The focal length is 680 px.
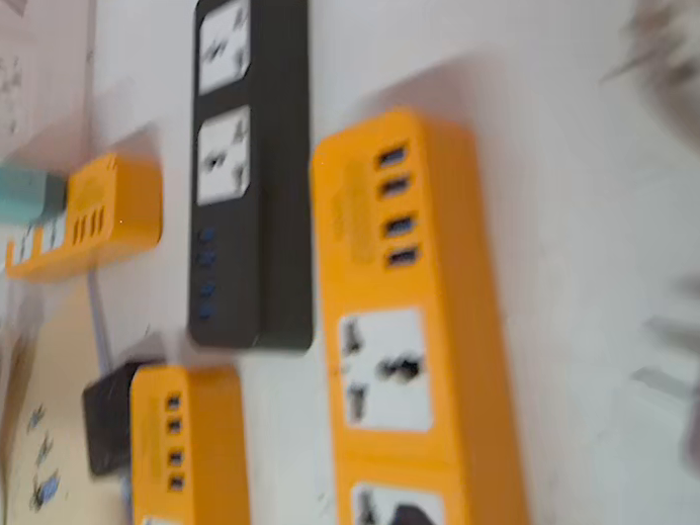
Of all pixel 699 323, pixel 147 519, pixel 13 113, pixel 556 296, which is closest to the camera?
pixel 699 323

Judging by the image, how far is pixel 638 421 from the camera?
0.216 meters

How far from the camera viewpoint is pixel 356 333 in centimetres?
24.3

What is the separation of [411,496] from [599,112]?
0.122 metres

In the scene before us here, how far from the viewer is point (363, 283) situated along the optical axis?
0.794 ft

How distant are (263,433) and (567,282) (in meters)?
0.149

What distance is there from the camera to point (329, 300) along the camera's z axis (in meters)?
0.252

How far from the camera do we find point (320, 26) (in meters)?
0.307

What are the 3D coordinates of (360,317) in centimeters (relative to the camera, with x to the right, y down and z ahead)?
(0.1, 1.6, 24.2)

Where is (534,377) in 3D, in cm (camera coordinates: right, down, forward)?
(5.3, 3.1, 23.5)

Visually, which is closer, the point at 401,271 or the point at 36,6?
the point at 401,271

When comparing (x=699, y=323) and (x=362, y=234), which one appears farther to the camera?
(x=362, y=234)

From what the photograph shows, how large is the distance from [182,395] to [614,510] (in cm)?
17.1

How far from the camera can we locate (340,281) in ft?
0.816

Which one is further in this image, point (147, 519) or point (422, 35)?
point (147, 519)

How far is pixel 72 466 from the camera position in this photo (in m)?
0.427

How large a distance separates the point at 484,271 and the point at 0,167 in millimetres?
291

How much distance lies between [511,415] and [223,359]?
0.147m

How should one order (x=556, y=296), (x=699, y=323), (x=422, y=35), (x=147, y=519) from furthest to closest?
(x=147, y=519) → (x=422, y=35) → (x=556, y=296) → (x=699, y=323)

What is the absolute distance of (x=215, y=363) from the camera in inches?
13.28

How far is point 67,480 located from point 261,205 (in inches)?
10.08

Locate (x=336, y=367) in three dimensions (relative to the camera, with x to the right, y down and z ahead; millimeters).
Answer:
(-7, 33, 249)

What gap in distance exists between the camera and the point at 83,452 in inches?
16.44
